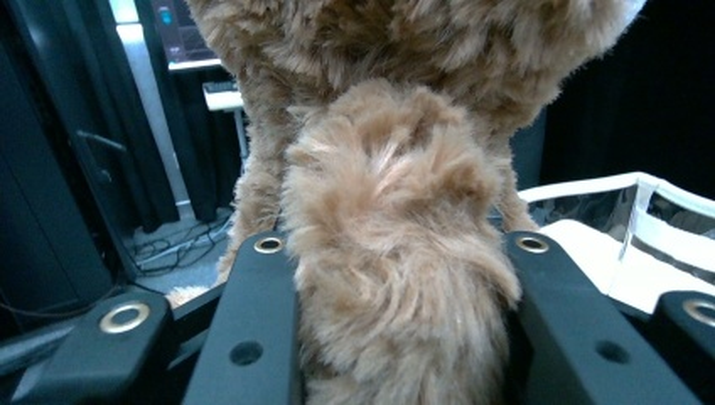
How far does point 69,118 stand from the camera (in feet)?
3.933

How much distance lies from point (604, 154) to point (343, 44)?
57.83 inches

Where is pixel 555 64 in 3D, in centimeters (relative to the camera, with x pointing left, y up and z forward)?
(-4.5, 3.1, 8.3)

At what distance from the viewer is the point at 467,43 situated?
80 mm

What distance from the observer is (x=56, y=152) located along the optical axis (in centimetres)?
117.5

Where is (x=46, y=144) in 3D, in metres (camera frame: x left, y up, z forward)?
(0.982, 0.185, 1.144)

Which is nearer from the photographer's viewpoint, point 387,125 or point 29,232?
point 387,125

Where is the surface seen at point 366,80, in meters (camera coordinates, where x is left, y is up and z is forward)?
(-0.002, 0.030, 0.089)

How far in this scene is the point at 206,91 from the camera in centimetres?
157.0

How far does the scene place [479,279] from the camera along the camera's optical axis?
0.068m

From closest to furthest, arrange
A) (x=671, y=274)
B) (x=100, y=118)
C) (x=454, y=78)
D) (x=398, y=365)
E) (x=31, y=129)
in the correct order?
(x=398, y=365), (x=454, y=78), (x=671, y=274), (x=31, y=129), (x=100, y=118)

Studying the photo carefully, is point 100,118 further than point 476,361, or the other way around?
point 100,118

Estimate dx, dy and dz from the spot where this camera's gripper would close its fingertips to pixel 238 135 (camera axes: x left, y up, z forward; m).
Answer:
(0.634, 0.349, 1.822)

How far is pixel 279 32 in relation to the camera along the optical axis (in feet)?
0.286

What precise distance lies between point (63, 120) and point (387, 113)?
147.7cm

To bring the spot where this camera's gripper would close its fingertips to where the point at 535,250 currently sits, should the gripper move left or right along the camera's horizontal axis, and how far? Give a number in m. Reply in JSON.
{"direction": "right", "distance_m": 0.033}

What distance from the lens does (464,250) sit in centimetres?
7.0

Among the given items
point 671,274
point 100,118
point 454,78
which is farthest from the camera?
point 100,118

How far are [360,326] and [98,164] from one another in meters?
1.540

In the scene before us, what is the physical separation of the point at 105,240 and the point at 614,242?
1597mm

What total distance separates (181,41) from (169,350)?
1.846m

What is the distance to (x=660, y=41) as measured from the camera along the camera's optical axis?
102.5cm

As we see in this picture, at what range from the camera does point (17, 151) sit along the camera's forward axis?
1.114 m

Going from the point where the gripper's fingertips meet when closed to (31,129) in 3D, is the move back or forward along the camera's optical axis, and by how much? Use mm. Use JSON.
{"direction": "forward", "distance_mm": 1004}

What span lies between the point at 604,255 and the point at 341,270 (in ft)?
2.118

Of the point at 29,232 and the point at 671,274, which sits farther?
the point at 29,232

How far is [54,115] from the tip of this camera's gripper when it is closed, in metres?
1.468
